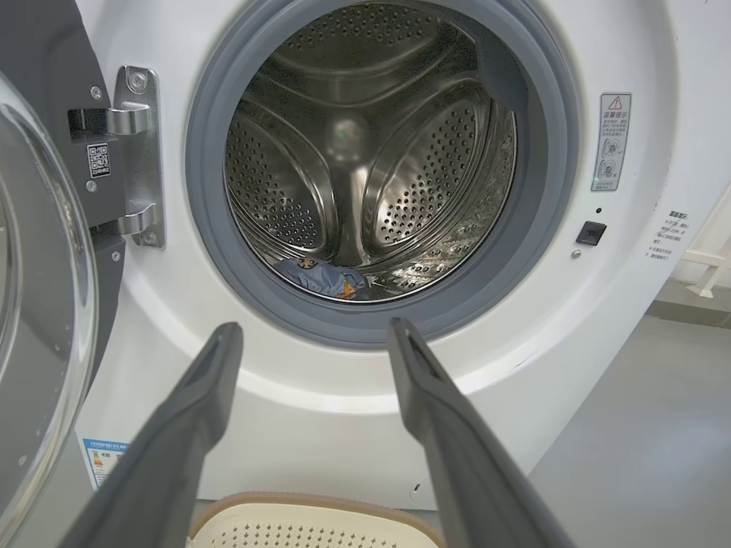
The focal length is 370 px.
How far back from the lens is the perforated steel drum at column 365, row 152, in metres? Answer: 0.621 metres.
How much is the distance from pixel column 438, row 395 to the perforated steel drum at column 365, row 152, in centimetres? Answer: 59.0 centimetres.
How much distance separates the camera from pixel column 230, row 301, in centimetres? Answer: 35.1 centimetres.
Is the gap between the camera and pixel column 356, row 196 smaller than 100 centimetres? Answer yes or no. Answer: Yes.
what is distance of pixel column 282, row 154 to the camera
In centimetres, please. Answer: 61.2 centimetres.
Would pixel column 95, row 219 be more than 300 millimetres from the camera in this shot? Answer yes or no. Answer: No.
